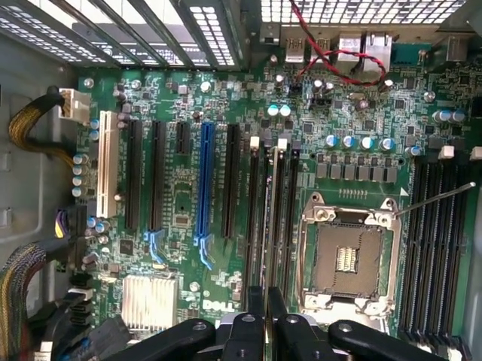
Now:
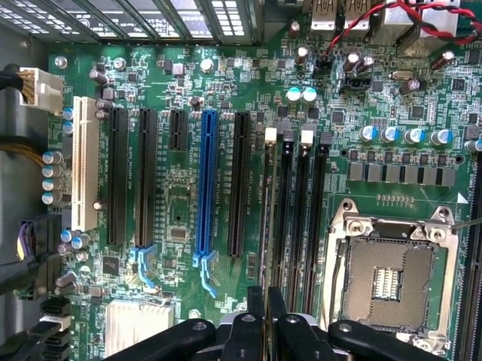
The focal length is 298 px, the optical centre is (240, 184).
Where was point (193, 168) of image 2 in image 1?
[194, 167]
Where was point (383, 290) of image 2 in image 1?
[344, 265]
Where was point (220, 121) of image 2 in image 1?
[216, 131]
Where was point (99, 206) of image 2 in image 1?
[119, 198]
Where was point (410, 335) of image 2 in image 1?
[365, 300]
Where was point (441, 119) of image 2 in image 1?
[387, 130]
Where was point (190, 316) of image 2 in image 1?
[190, 287]
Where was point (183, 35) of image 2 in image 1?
[187, 63]
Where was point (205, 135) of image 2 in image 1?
[204, 142]
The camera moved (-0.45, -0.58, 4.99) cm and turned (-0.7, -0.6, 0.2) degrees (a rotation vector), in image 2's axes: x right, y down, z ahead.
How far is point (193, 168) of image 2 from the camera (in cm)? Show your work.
In image 1: (194, 167)
Lens distortion: small
Corrected for the turn = (194, 167) rotated by (0.7, 0.6, -0.2) degrees = (197, 164)
Parallax in x = 197 − 193 = 4 px, too small to triangulate
Estimated depth ≈ 19.5 cm
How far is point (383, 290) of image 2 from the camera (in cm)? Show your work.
In image 1: (344, 265)
Lens distortion: small
Corrected for the turn = (344, 265) rotated by (0.7, 0.6, -0.2) degrees = (347, 261)
Parallax in x = 347 − 383 = -36 px
Pixels from centre = 347 − 240 = 107 px
Depth = (focal length × move right − pixels from centre × move ahead) ÷ parallax = (298 × (-0.45) − 107 × 4.99) ÷ (-36) = (-134.1 − 533.93) ÷ (-36) = -668.03 ÷ (-36) = 18.6 cm
